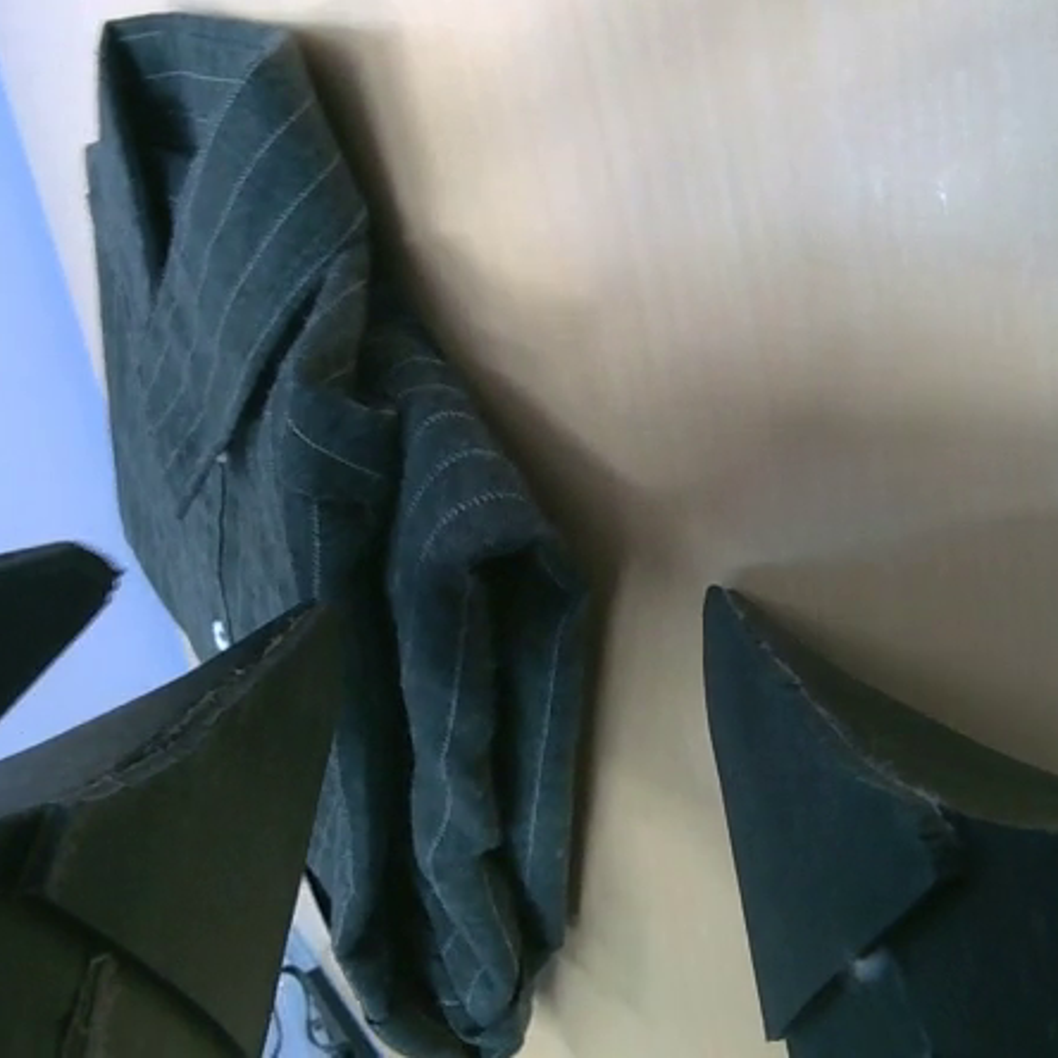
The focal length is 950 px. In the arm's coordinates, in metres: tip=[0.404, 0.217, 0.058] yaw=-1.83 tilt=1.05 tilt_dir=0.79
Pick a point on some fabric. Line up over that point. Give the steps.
Fabric: pixel (308, 461)
Going straight down, the gripper lands at: (653, 568)
Error right in the image ≈ -0.055 m
Error up in the image ≈ 0.011 m
Image right, in the arm's axes = (cos(yaw), sin(yaw)) = (cos(-1.83), sin(-1.83)) = (-0.256, -0.967)
Image up, in the arm's axes = (-sin(yaw), cos(yaw)) = (0.967, -0.256)
Move = error right * image right + error up * image up = -0.055 * (-0.256, -0.967) + 0.011 * (0.967, -0.256) = (0.025, 0.050) m
Target = tip + move = (0.404, 0.217) + (0.025, 0.050) = (0.429, 0.267) m
Distance to move = sqrt(0.025^2 + 0.050^2) = 0.056 m
Lined up to begin with (within 0.02 m)? 0.056 >= 0.02, so no
